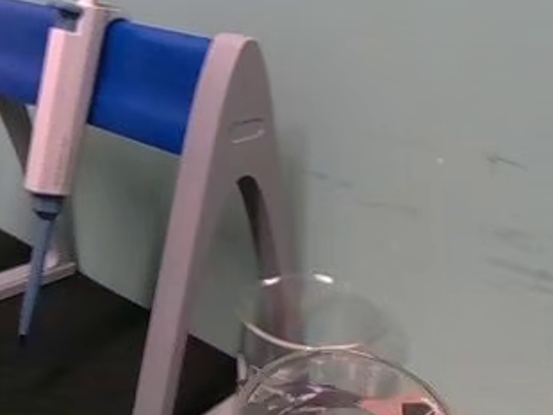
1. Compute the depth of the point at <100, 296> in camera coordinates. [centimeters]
65.6 centimeters.
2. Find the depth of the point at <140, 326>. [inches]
24.0 inches.
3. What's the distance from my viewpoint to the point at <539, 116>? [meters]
0.373 meters.
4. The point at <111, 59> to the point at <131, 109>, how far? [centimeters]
3.7 centimeters.
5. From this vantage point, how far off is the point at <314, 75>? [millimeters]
462 millimeters.
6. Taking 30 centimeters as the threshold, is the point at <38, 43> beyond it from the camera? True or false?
True.
